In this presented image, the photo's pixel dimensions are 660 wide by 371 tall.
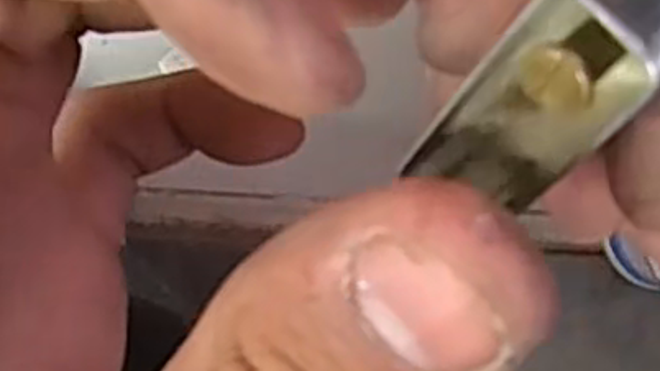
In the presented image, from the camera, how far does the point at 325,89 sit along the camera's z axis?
8.8cm

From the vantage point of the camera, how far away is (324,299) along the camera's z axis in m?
0.082

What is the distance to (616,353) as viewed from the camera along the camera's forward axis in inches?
27.05

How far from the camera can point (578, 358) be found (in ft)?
2.257
